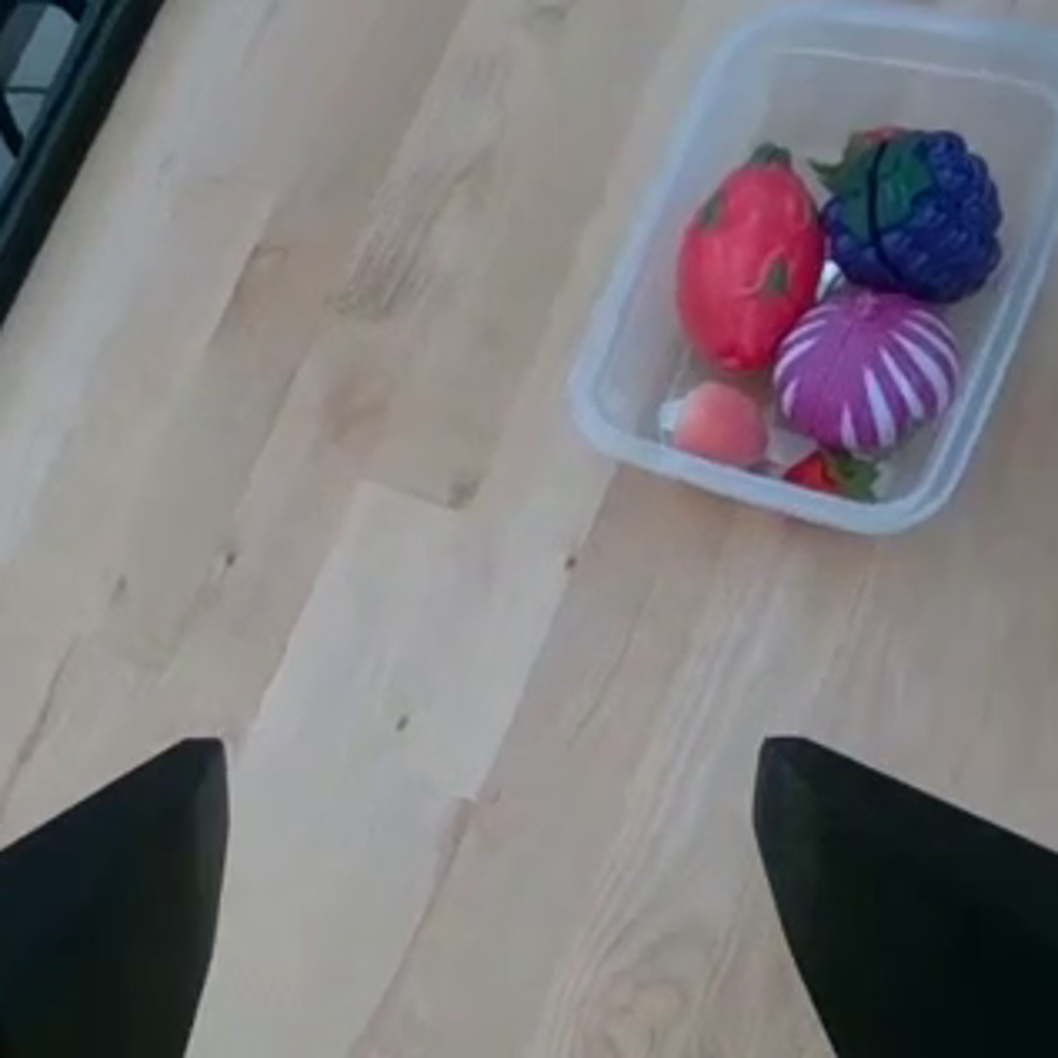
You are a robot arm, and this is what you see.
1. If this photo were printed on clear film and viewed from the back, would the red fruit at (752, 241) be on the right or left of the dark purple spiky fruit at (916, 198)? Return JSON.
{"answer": "right"}
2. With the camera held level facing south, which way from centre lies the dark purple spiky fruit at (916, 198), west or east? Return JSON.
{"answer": "west"}
